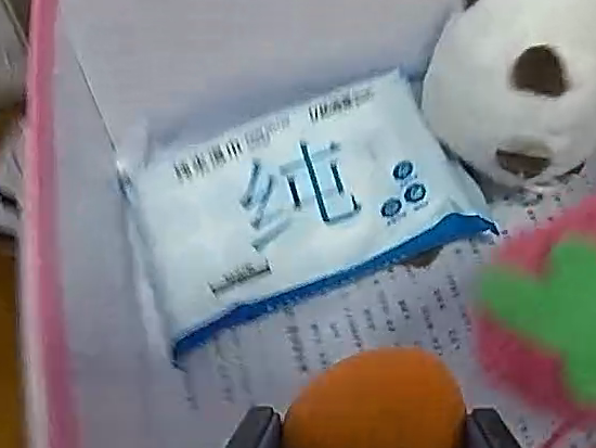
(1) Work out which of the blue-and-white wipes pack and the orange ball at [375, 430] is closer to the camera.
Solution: the orange ball
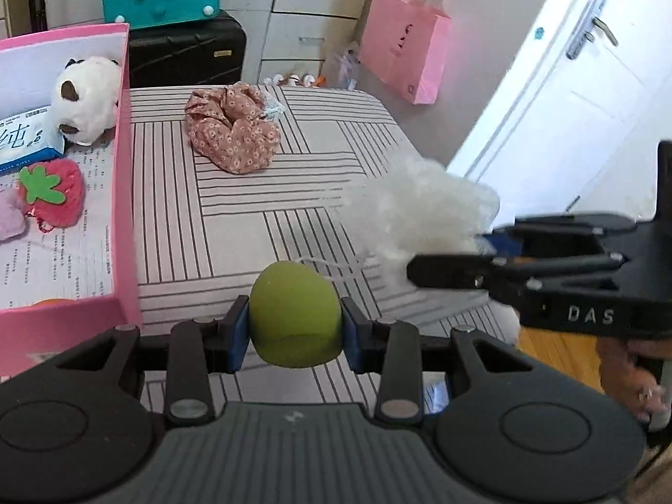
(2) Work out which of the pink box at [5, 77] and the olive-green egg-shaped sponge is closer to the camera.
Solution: the olive-green egg-shaped sponge
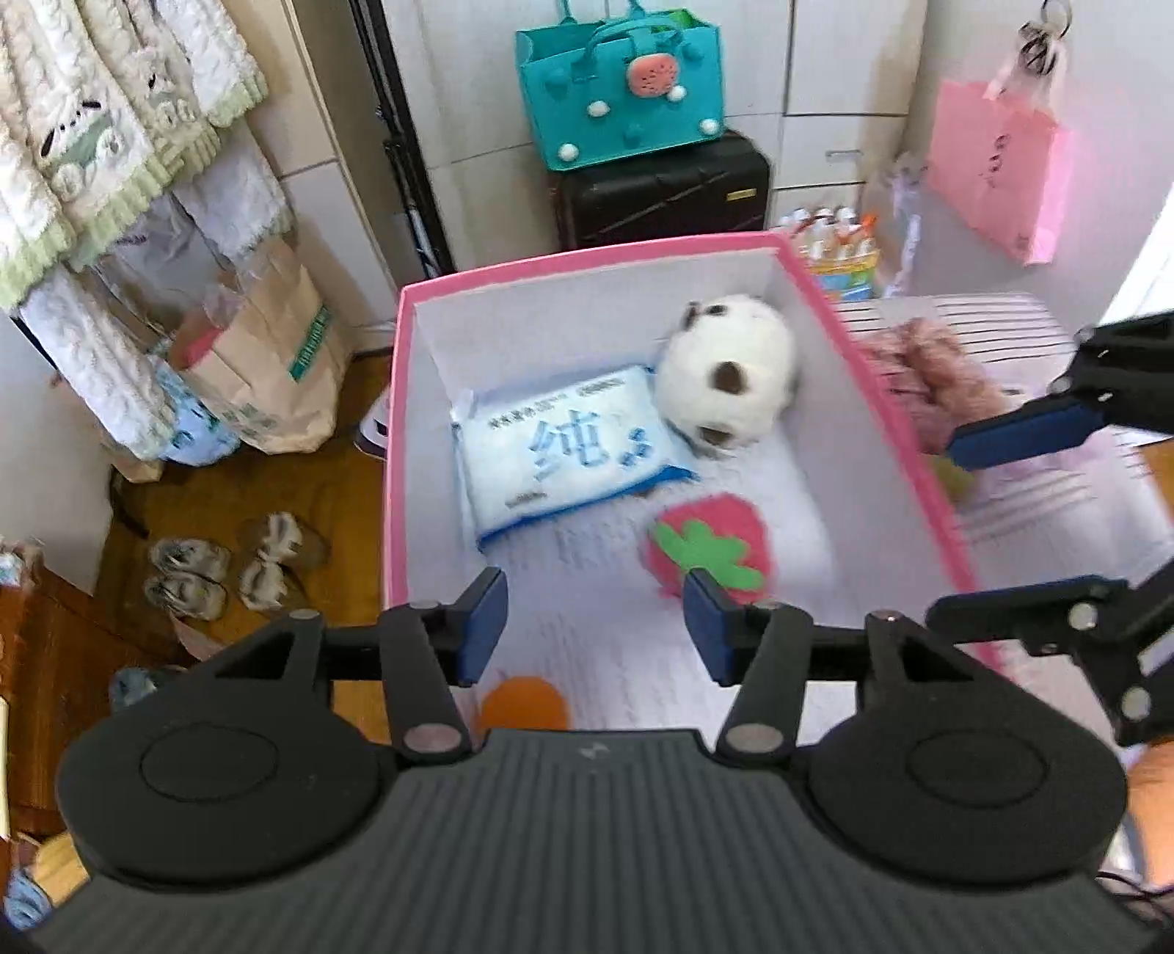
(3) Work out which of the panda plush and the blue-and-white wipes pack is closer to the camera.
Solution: the panda plush
